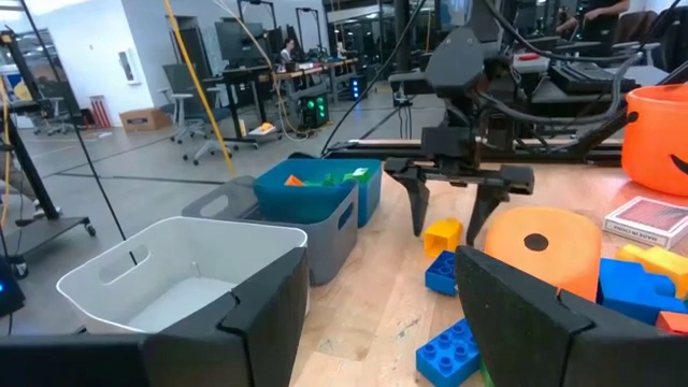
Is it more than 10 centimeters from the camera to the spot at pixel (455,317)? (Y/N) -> Y
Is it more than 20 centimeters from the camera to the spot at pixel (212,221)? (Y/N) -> Y
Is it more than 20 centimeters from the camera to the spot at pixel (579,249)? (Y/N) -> Y
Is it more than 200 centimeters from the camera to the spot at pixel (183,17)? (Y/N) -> Y
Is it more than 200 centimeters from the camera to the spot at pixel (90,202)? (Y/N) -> Y
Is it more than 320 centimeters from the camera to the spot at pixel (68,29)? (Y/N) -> Y
